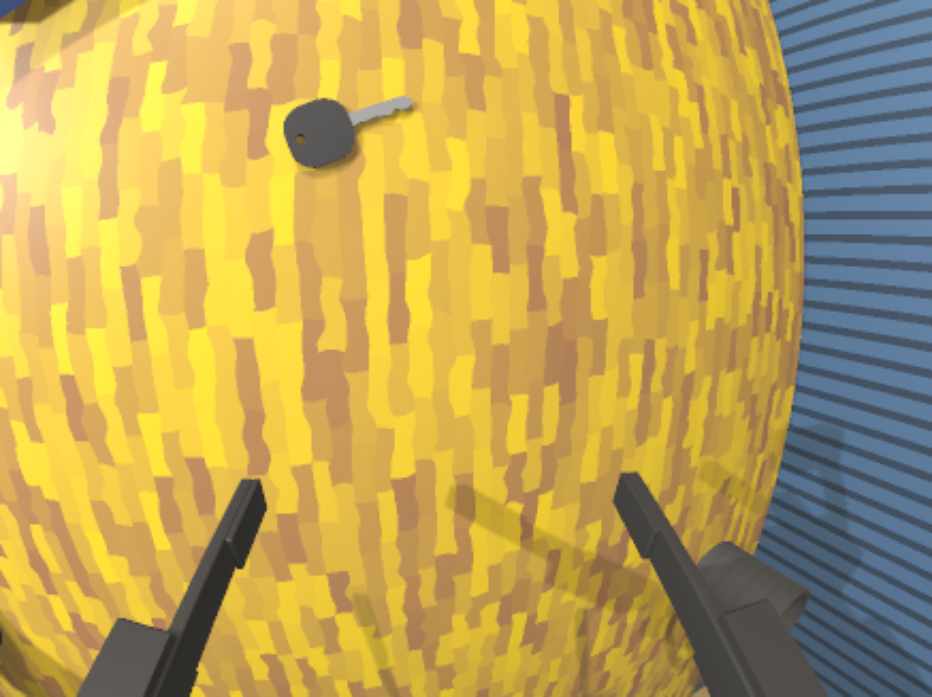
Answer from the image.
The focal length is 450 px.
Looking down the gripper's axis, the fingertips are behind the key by eighty-four millimetres.
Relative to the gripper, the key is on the left.
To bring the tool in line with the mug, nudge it right.
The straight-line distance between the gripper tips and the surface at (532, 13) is two hundred twenty-three millimetres.
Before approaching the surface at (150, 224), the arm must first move one hundred sixteen millimetres left and seventy-five millimetres up.
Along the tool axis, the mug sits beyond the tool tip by fifty-four millimetres.
